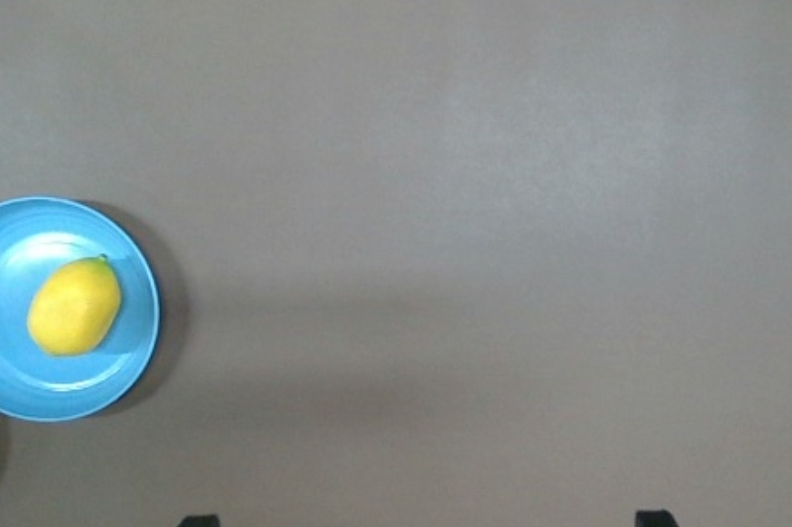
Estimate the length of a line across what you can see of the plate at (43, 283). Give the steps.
Actual span ≈ 19.8 cm
Opposite edges: (43, 198), (43, 421)
Apparent span = 421 - 198 = 223 px
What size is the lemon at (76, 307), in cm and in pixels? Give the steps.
Actual span ≈ 8.4 cm
Opposite edges: (44, 348), (109, 266)
Apparent span = √((109 - 44)² + (348 - 266)²) = 105 px
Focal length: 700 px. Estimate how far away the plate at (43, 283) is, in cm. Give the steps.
Depth = focal length × actual span / apparent span = 700 × 19.8 / 223 = 62.2 cm
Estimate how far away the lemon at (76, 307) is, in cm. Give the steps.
Depth = focal length × actual span / apparent span = 700 × 8.4 / 105 = 56.0 cm
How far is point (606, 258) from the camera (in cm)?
64.7
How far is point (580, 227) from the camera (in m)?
0.645
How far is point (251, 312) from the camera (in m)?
0.643
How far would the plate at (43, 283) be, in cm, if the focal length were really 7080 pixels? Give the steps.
Depth = focal length × actual span / apparent span = 7080 × 19.8 / 223 = 628.6 cm
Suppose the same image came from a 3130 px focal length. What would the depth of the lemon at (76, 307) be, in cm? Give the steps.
Depth = focal length × actual span / apparent span = 3130 × 8.4 / 105 = 250.4 cm
